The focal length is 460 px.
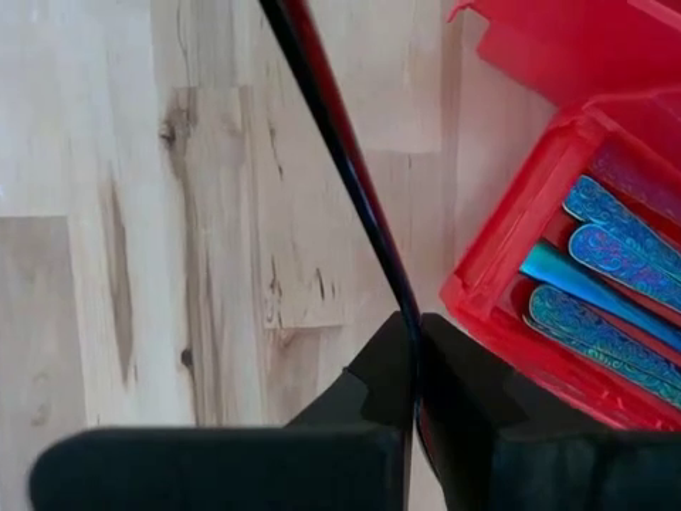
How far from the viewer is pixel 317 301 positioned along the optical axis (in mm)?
226

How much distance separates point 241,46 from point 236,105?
0.027 m

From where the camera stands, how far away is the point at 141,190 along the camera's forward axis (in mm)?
221

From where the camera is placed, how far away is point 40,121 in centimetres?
21.8

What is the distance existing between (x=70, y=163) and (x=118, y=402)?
0.116 m

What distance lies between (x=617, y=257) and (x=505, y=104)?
94 mm

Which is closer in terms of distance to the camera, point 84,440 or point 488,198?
point 84,440

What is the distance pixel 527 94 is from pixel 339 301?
0.135 meters

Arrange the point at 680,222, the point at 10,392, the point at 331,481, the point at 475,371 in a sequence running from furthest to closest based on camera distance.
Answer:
the point at 10,392 → the point at 680,222 → the point at 475,371 → the point at 331,481

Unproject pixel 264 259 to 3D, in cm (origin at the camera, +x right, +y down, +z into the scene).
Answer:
(-3.6, 0.2, 22.4)

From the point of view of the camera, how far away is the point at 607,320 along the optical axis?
0.731 ft

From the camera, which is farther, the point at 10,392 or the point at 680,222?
the point at 10,392

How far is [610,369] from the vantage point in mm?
224

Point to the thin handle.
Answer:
(403,307)

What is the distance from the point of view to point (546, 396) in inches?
2.52

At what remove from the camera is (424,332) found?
9.1 centimetres

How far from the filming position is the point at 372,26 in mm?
211

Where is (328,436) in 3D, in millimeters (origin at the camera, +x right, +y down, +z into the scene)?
(-1, 13, 34)
